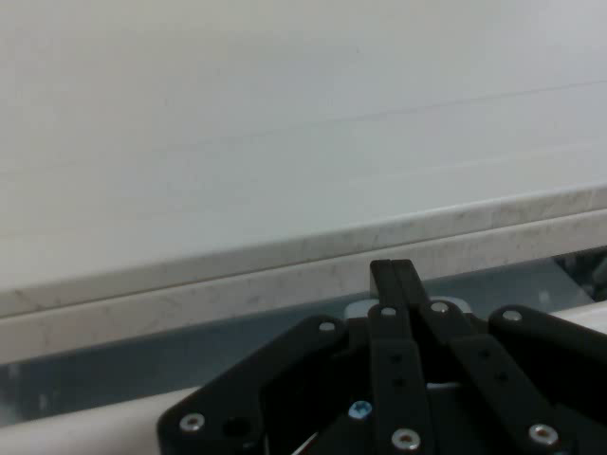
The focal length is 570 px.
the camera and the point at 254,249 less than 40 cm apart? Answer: Yes
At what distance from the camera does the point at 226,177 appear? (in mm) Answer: Approx. 215 mm
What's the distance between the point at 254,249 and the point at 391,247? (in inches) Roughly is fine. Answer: Approx. 2 in
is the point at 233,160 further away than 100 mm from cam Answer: Yes
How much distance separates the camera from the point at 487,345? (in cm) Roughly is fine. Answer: Approx. 12 cm
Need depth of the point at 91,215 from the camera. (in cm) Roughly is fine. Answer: Approx. 20 cm
